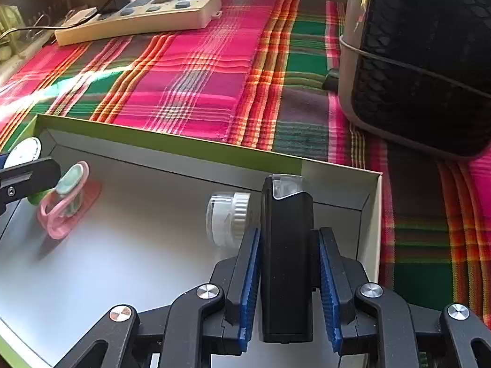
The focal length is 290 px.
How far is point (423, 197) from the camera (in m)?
0.16
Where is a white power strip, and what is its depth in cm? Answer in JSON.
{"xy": [137, 18], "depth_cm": 28.4}
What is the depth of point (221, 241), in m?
0.12
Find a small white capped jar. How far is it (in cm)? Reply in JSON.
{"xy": [229, 217], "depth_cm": 12.3}
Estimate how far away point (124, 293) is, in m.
0.12
